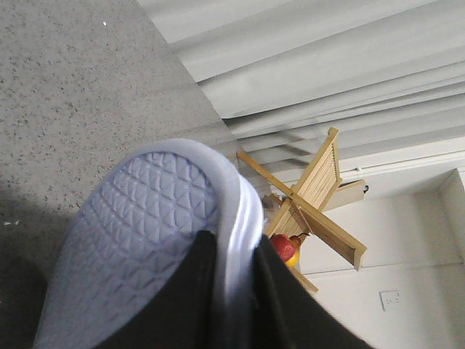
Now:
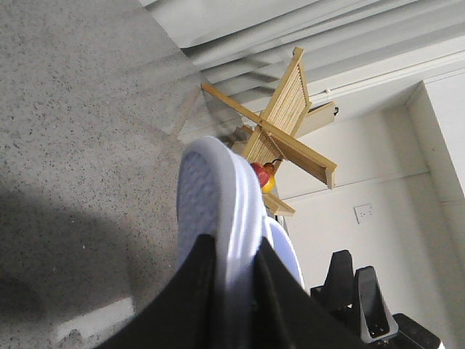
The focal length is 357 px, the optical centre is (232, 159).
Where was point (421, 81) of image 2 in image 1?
[455, 168]
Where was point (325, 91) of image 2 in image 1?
[357, 169]
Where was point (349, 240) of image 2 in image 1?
[373, 327]
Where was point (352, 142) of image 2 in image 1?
[380, 222]
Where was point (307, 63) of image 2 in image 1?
[341, 142]
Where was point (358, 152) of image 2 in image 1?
[387, 233]
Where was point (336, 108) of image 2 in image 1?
[366, 186]
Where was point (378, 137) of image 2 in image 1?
[408, 219]
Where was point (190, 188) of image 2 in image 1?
moved
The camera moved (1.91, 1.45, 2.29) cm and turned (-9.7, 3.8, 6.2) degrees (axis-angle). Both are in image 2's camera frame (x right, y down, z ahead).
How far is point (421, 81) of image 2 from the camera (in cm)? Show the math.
In image 1: (455, 168)
Lens distortion: small
Without the rotation = (455, 168) rotated by (9.7, -3.8, -6.2) degrees = (423, 86)
Parallax in y = 86 - 81 = 5 px, too small to triangulate
Estimated depth ~ 143.5 cm
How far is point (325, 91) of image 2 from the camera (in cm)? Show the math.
In image 1: (357, 169)
Lens distortion: small
Without the rotation = (357, 169) rotated by (9.7, -3.8, -6.2) degrees = (329, 96)
Parallax in y = 96 - 91 = 5 px, too small to triangulate
Estimated depth ~ 131.3 cm
